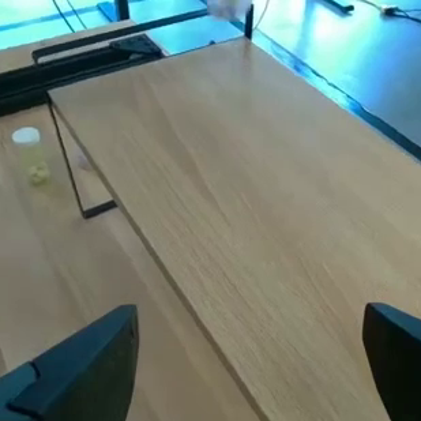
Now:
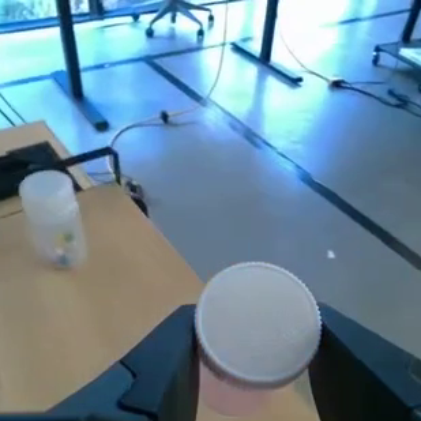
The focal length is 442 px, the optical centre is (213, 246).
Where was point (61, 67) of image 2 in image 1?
[107, 1]
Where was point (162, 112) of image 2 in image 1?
[210, 43]
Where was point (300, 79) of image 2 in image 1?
[351, 8]
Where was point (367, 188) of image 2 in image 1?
[420, 119]
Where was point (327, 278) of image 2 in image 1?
hidden
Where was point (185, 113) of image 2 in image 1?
hidden
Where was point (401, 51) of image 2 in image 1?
out of view
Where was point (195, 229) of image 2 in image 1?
hidden
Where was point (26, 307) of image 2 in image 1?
[196, 117]
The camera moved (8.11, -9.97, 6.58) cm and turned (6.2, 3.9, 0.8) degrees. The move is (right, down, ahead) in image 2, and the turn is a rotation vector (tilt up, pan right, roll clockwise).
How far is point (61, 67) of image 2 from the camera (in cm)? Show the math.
In image 1: (107, 1)
Lens distortion: small
Without the rotation = (107, 1) rotated by (-6.2, -3.9, -0.8) degrees = (78, 58)
Parallax in x = 78 - 61 = 17 px
Pixels from centre = 78 - 213 = -135 px
Depth = (focal length · move right - pixels from centre · move ahead) / parallax = (442 · 8.11 - (-135) · 6.58) / 17 = (3584.62 - (-888.3)) / 17 = 4472.92 / 17 = 263.1 cm
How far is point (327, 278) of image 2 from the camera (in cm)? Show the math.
In image 1: hidden, so can't triangulate
Estimated depth ≈ 158.0 cm
